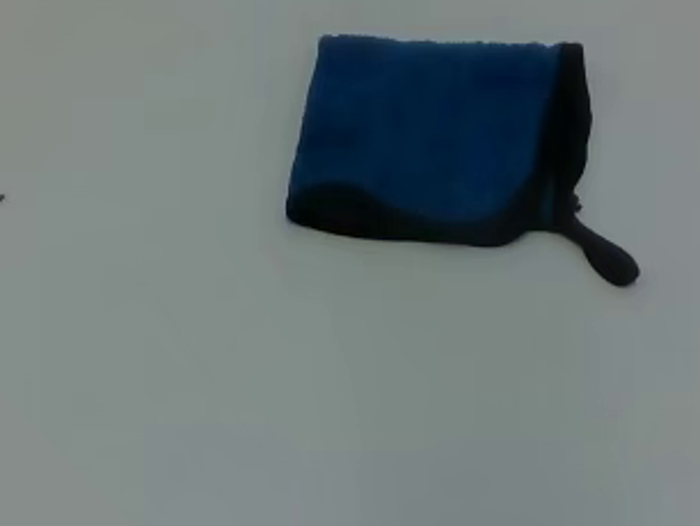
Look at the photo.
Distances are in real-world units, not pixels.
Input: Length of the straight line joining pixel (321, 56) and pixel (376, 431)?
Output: Roughly 19.3 centimeters in a straight line.
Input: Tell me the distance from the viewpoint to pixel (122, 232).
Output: It's about 58.7 centimeters away.
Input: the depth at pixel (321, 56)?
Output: 64.3 centimeters or so.
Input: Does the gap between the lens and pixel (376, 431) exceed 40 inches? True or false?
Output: False
